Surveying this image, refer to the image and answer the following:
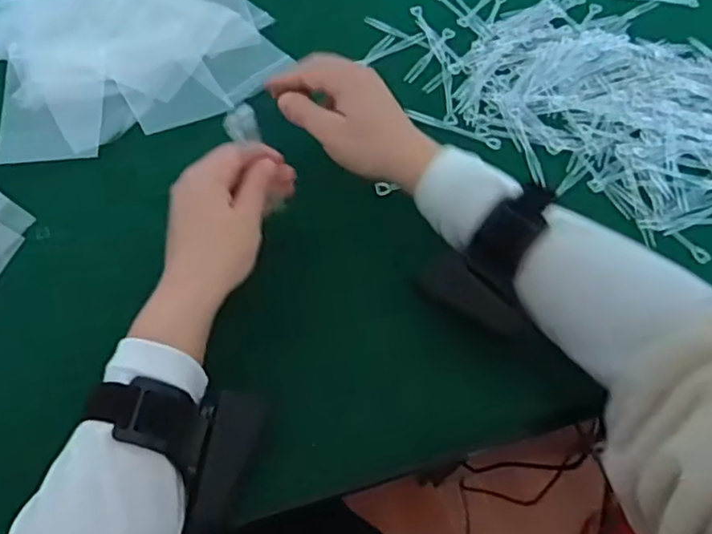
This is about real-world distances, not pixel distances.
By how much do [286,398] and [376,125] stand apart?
9.14 inches

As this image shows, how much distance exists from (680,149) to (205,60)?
412 millimetres

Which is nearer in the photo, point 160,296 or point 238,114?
point 160,296

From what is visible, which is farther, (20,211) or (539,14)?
(539,14)

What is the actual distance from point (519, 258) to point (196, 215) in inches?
8.06

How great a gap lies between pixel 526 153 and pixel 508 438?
0.741 feet

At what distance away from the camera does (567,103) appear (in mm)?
570

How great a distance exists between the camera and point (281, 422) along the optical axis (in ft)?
1.683

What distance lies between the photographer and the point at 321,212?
1.712 ft

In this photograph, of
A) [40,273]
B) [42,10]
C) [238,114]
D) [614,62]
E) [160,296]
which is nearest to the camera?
[160,296]

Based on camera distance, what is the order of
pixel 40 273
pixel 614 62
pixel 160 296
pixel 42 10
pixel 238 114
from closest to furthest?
pixel 160 296
pixel 238 114
pixel 40 273
pixel 42 10
pixel 614 62

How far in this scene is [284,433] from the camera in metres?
0.511

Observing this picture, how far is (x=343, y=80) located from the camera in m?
0.441

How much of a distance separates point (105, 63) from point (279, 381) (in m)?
0.312

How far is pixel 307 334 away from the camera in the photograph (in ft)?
1.724

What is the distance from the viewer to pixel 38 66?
0.501 metres

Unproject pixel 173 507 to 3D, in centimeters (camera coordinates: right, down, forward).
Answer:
(-9.9, 12.8, 34.2)

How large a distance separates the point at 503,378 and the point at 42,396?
33.5 cm

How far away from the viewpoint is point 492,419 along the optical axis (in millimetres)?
487

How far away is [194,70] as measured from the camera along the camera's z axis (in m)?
0.545

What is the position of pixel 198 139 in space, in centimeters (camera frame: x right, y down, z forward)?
(-13.6, -11.0, 52.5)

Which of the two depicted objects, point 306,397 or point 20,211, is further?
point 306,397

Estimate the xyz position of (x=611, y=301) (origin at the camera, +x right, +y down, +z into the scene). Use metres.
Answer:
(0.151, 0.019, 0.407)
